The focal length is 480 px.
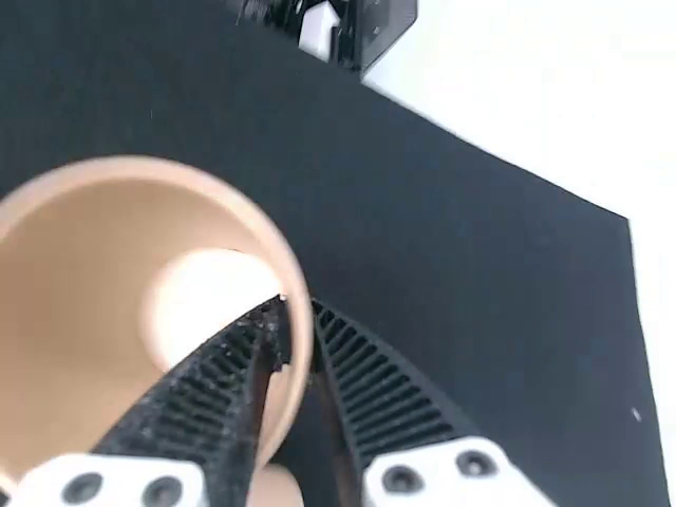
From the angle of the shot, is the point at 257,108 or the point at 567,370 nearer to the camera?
the point at 257,108

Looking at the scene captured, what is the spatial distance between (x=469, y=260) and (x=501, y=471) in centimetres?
24.8

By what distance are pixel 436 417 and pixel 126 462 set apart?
5.6 cm

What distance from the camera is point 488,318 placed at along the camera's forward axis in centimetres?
30.9

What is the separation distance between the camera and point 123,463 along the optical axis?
3.06 inches

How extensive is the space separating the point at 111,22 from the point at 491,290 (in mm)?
268

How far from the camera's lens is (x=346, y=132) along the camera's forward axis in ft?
0.966

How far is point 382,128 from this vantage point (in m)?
0.311

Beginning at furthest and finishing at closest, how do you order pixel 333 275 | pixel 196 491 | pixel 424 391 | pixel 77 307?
1. pixel 333 275
2. pixel 77 307
3. pixel 424 391
4. pixel 196 491

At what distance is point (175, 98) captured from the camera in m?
0.245

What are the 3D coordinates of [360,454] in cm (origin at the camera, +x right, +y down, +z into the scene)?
(0.5, 3.7, 8.6)

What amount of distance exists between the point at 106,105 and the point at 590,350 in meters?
0.352

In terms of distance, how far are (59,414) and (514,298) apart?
278 millimetres

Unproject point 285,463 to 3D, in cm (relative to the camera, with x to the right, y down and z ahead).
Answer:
(-2.1, 9.8, 21.8)

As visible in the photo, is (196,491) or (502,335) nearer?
(196,491)

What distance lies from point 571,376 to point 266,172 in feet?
0.824

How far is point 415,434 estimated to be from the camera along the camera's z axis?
0.294 feet

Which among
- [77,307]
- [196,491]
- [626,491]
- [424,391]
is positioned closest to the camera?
[196,491]

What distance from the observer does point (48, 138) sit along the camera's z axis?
20.9cm

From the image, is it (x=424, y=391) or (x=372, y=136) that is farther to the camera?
(x=372, y=136)

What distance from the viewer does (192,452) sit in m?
0.084

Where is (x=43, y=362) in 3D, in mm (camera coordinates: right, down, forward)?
(-84, 34, 140)

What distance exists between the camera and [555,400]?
0.319 m
